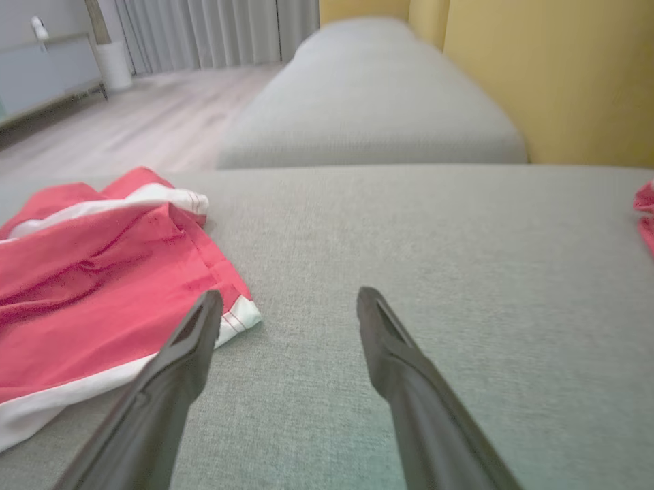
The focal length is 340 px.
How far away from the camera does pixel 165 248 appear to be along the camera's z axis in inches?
9.89

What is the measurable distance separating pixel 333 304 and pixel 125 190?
0.204 m

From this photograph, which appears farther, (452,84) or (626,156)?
(452,84)

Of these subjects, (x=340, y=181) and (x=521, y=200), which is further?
(x=340, y=181)

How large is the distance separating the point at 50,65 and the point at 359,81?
8.306ft

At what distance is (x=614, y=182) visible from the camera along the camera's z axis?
0.353 meters

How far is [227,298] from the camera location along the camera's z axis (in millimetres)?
192

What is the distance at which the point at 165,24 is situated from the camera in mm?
3295

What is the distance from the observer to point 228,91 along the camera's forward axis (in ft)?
8.508

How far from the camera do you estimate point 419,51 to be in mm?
1130

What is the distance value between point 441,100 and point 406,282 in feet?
1.876

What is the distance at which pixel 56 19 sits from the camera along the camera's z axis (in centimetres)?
245.9

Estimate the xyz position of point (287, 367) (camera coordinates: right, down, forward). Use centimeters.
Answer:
(-2.2, 6.9, 18.2)

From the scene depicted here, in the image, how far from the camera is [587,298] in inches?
8.79

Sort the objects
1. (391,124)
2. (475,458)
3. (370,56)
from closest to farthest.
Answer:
(475,458), (391,124), (370,56)

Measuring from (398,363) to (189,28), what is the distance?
415.0 centimetres

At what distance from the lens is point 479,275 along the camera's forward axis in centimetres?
23.8

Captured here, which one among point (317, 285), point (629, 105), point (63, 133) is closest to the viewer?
point (317, 285)

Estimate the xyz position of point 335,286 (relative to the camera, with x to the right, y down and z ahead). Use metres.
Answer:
(0.006, 0.029, 0.229)

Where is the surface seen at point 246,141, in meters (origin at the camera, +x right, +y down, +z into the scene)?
(-0.149, -0.192, 0.624)

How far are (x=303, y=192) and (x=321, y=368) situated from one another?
20.6cm

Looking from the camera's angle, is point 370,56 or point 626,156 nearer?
point 626,156

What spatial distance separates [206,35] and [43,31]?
58.28 inches
